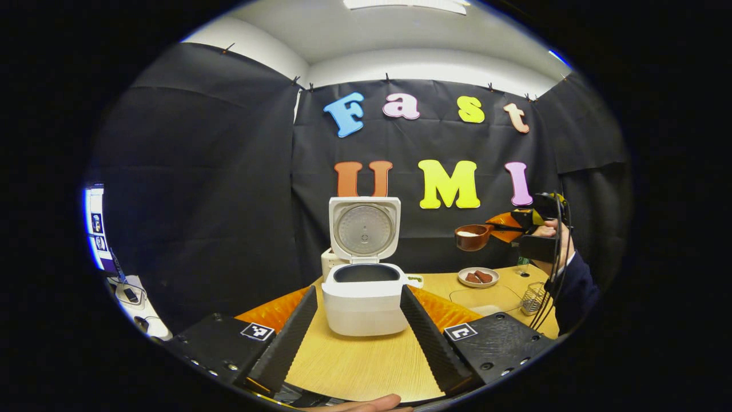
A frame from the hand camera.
Q1. Tell me if the spot at pixel (277, 254) is nearer to the camera than 2000 mm. (Y/N)
A1. Y

Q2. distance from camera to the white rice cooker located at (366, 309), in mm?
A2. 335

Q3. Say the depth of the spot at pixel (246, 153). (Unit: mm)
A3. 730

